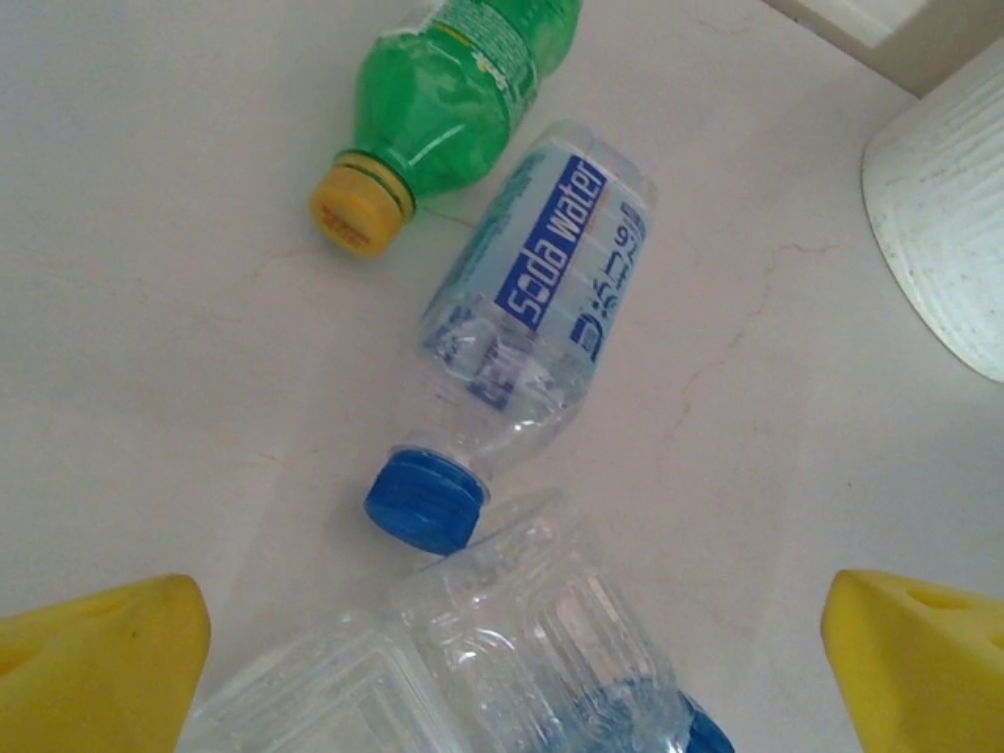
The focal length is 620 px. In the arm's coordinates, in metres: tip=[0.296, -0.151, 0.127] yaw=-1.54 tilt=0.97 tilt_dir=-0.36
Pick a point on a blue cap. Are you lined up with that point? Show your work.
Blue cap: at (427, 501)
Going straight down, the gripper lands at: (332, 627)
Error right in the image: about 0.013 m
Error up in the image: about 0.031 m
Image right, in the arm's axes = (cos(yaw), sin(yaw)) = (cos(-1.54), sin(-1.54)) = (0.031, -1.000)
Image up, in the arm's axes = (-sin(yaw), cos(yaw)) = (1.000, 0.031)
Move = error right * image right + error up * image up = 0.013 * (0.031, -1.000) + 0.031 * (1.000, 0.031) = (0.031, -0.012) m
Goal = tip + move = (0.296, -0.151) + (0.031, -0.012) = (0.327, -0.163) m
Length of the move = sqrt(0.031^2 + (-0.012)^2) = 0.033 m
Lined up (within 0.02 m)? 0.033 >= 0.02, so no
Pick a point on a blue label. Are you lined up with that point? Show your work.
Blue label: at (545, 258)
Going straight down, the gripper lands at: (332, 627)
Error right in the image: about 0.041 m
Error up in the image: about 0.108 m
Image right, in the arm's axes = (cos(yaw), sin(yaw)) = (cos(-1.54), sin(-1.54)) = (0.031, -1.000)
Image up, in the arm's axes = (-sin(yaw), cos(yaw)) = (1.000, 0.031)
Move = error right * image right + error up * image up = 0.041 * (0.031, -1.000) + 0.108 * (1.000, 0.031) = (0.109, -0.038) m
Goal = tip + move = (0.296, -0.151) + (0.109, -0.038) = (0.405, -0.189) m
Length of the move = sqrt(0.109^2 + (-0.038)^2) = 0.115 m
Lined up (within 0.02 m)? 0.115 >= 0.02, so no
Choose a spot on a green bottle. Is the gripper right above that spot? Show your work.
Green bottle: at (447, 82)
Going straight down, the gripper lands at: (332, 627)
Error right in the image: about 0.007 m
Error up in the image: about 0.167 m
Image right, in the arm's axes = (cos(yaw), sin(yaw)) = (cos(-1.54), sin(-1.54)) = (0.031, -1.000)
Image up, in the arm's axes = (-sin(yaw), cos(yaw)) = (1.000, 0.031)
Move = error right * image right + error up * image up = 0.007 * (0.031, -1.000) + 0.167 * (1.000, 0.031) = (0.167, -0.002) m
Goal = tip + move = (0.296, -0.151) + (0.167, -0.002) = (0.463, -0.153) m
Length of the move = sqrt(0.167^2 + (-0.002)^2) = 0.167 m
Lined up (within 0.02 m)? 0.167 >= 0.02, so no
